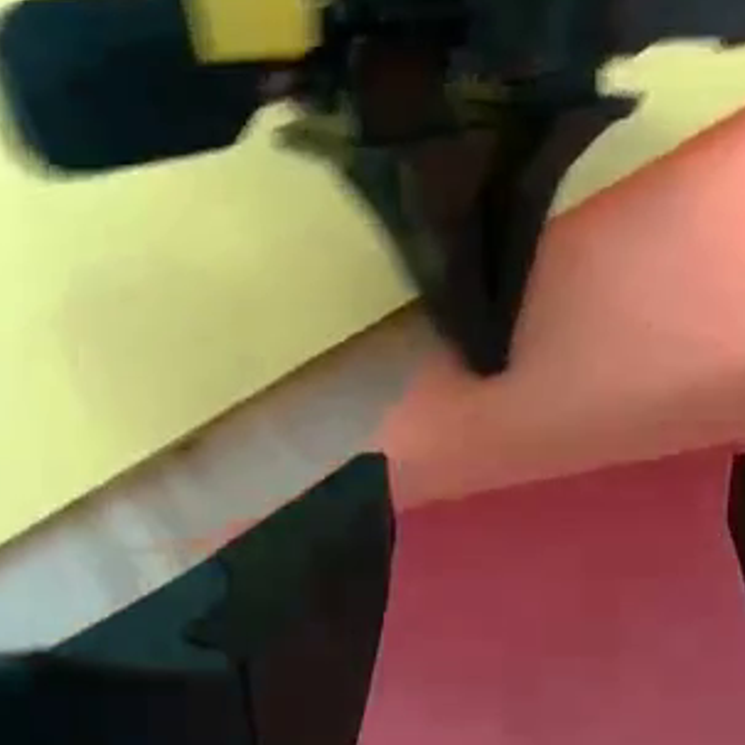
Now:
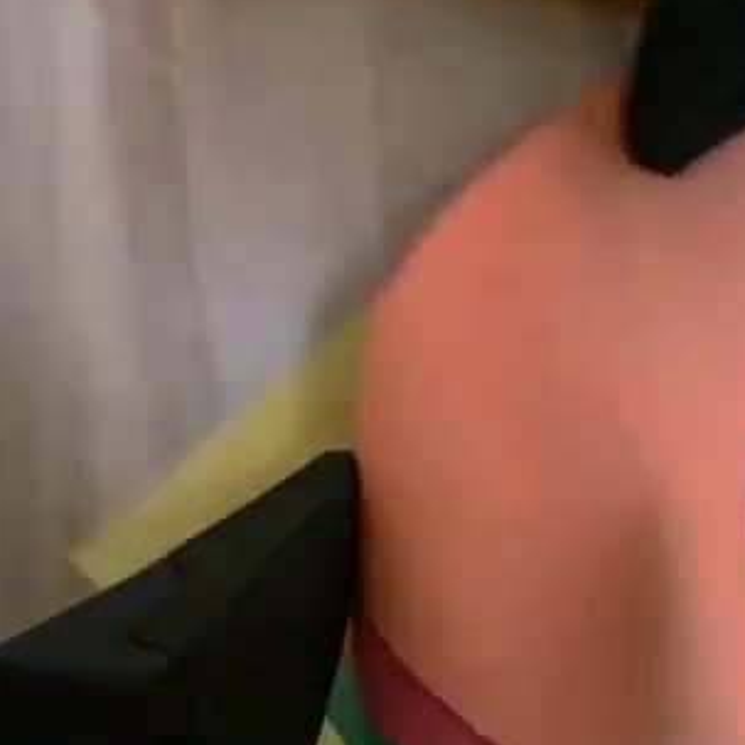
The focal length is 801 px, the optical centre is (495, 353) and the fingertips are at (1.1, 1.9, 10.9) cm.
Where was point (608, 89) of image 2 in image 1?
[436, 363]
